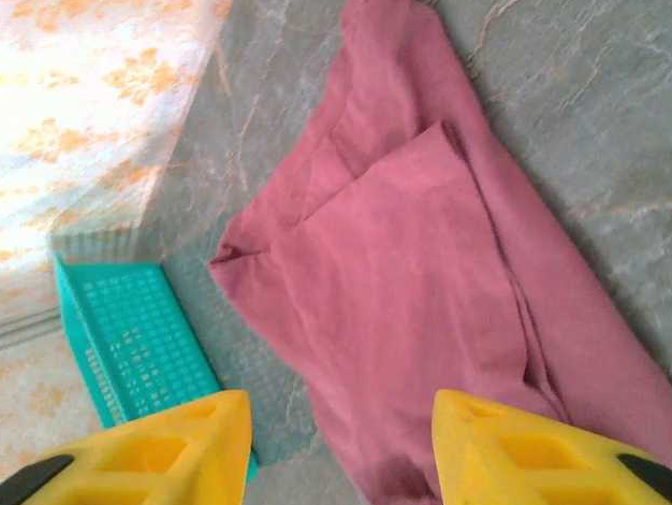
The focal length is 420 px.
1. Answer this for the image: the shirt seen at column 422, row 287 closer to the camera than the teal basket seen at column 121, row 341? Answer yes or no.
yes
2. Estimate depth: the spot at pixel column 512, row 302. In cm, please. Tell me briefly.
It's 17.6 cm away.
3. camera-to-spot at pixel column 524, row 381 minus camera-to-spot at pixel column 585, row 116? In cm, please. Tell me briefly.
I'd say 4.1 cm.
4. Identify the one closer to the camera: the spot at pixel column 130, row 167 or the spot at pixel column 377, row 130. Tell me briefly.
The spot at pixel column 377, row 130, I think.
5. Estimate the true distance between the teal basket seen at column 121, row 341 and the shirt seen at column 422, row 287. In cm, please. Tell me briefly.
I'd say 36.1 cm.
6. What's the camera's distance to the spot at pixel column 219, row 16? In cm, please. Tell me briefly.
Somewhere near 27.7 cm.
